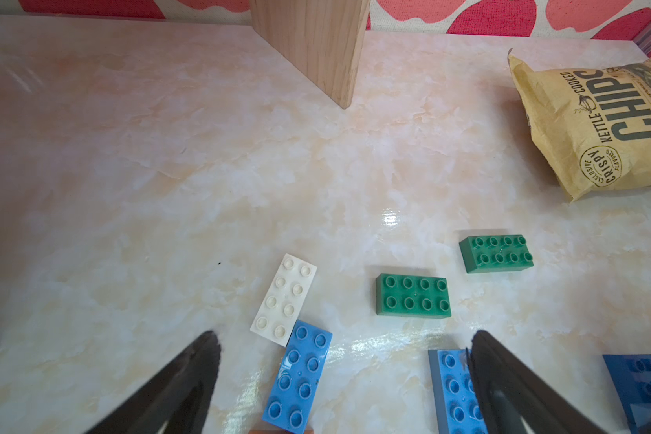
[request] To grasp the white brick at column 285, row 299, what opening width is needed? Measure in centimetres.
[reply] About 3.2 cm across.
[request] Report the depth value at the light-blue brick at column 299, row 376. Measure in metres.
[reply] Its depth is about 0.198 m.
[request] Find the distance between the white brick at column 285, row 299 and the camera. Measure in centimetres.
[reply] 22.1 cm.
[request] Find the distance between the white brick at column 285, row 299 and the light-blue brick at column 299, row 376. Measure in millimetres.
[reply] My estimate is 54 mm.
